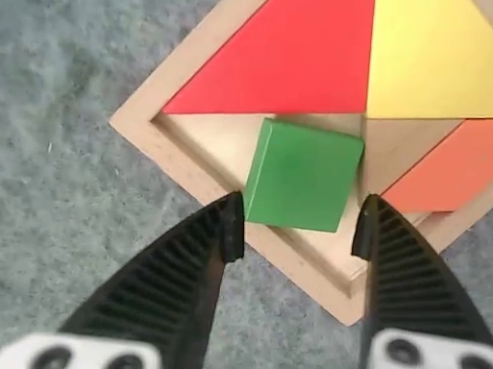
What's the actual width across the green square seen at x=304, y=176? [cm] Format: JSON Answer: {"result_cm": 3.6}
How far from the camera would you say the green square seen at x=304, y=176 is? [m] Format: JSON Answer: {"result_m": 0.152}
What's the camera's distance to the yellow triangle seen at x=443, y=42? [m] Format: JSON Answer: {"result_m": 0.143}
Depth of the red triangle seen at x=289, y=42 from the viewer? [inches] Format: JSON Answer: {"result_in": 5.5}
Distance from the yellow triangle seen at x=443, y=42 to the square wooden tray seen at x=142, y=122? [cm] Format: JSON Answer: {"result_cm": 10.3}
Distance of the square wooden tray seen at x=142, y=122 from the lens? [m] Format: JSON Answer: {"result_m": 0.144}
